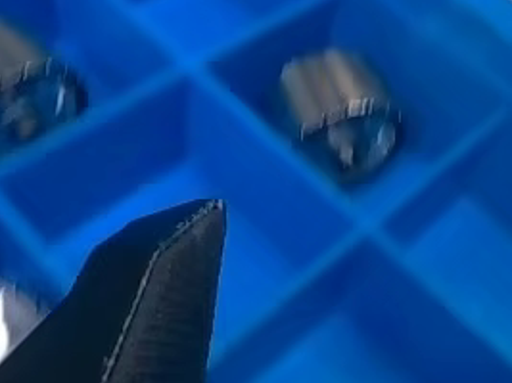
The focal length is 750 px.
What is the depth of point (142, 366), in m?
0.069
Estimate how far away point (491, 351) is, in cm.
14.5
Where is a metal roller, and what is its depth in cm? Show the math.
Position in the image: (342, 110)
Opposite edges: (310, 56), (373, 174)
Size in the image = √((373 − 310)² + (174 − 56)²) = 134 px
Real size ≈ 3.3 cm
Depth = focal length × real size ÷ size in the image = 750 × 3.3 ÷ 134 = 18.5 cm
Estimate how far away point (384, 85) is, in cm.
19.9
